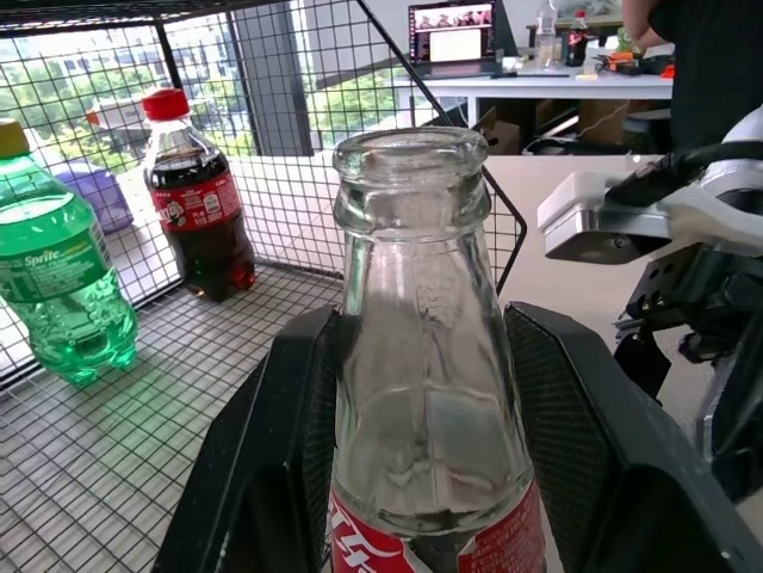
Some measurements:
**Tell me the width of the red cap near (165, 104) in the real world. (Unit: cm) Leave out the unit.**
2.8

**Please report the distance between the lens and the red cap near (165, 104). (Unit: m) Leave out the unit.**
0.318

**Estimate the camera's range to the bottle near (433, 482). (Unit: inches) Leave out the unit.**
3.6

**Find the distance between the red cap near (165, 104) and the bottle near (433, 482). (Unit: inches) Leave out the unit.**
12.6

